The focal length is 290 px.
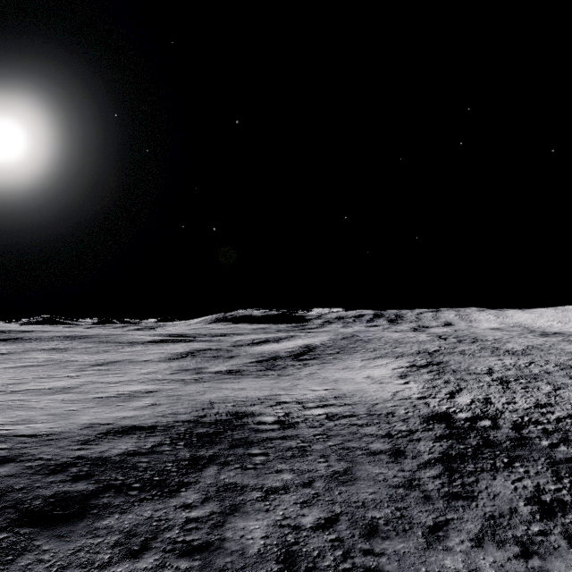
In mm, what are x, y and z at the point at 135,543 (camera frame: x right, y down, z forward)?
(-3778, 6469, 7176)

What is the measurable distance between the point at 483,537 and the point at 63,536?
37.8ft

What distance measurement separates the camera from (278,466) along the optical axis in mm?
11625

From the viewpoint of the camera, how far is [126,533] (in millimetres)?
7484

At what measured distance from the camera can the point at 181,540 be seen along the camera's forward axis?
7441 mm

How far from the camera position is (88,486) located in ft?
30.0

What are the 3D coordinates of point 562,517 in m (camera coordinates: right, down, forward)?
(9.14, 7.63, 9.45)

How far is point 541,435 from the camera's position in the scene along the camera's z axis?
1543 centimetres

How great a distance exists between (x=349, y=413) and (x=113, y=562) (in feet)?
48.2

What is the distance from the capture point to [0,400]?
16.8 m

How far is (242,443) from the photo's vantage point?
44.3 ft

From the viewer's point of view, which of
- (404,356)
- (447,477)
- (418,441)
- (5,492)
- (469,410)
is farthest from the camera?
(404,356)

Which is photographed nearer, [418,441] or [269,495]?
[269,495]

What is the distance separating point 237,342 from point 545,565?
62.6 metres

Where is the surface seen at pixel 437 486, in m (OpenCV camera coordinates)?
(5.79, 7.66, 10.92)

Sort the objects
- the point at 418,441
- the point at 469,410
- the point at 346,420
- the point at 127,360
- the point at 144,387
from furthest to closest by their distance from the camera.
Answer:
the point at 127,360
the point at 144,387
the point at 469,410
the point at 346,420
the point at 418,441

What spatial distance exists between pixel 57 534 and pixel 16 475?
356 centimetres

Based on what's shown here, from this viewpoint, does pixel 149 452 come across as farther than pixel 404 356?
No

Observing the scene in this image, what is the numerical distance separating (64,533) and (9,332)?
3334 inches

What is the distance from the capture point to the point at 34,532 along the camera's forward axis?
712 cm

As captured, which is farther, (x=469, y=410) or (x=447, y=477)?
(x=469, y=410)

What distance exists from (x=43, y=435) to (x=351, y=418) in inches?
616

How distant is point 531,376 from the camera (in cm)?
2831
